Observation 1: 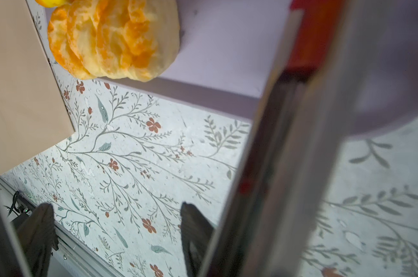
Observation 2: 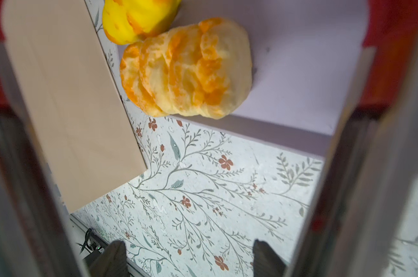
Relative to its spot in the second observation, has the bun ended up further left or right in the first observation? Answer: Left
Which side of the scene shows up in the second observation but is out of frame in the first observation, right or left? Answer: Left
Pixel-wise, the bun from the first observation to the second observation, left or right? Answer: Right
